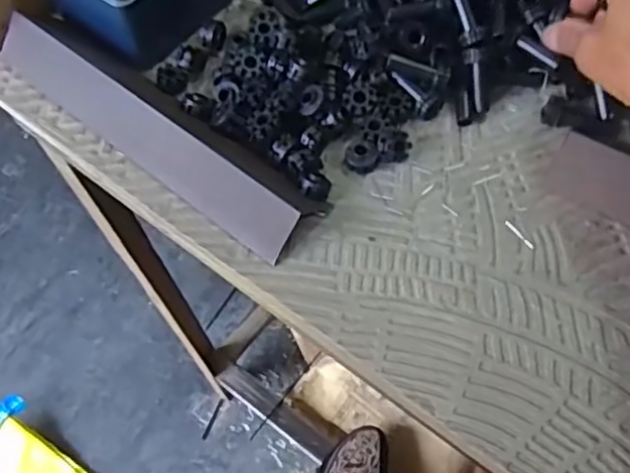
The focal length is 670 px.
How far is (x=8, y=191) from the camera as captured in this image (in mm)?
1457

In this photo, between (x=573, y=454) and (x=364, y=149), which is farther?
(x=364, y=149)

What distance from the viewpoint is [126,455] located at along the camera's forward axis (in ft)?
3.686

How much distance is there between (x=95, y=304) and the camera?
4.181 feet

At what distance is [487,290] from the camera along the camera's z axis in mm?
350

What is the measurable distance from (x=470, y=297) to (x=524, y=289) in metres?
0.029

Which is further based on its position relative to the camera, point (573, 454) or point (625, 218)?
point (625, 218)

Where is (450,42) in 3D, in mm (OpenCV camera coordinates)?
(83, -118, 406)

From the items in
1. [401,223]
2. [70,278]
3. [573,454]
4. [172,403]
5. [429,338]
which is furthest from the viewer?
[70,278]

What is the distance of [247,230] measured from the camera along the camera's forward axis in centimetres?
36.7

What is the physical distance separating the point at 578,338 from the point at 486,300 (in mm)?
49

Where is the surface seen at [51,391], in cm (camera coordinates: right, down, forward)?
(-46.2, 27.6, 118.8)

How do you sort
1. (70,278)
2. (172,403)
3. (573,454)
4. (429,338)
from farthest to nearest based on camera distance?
(70,278), (172,403), (429,338), (573,454)

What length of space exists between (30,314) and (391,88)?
1.088 metres

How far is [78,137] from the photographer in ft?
1.365

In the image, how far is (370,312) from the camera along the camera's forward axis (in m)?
0.347

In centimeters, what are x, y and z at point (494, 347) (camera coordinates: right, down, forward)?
(9.2, 5.6, 33.5)

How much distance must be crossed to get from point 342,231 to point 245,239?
0.177 feet

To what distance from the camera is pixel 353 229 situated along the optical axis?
37.3 centimetres

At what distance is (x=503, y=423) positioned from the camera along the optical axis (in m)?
0.316

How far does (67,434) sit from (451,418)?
0.986 m

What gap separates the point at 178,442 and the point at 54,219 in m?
0.551

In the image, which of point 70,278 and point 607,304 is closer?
point 607,304
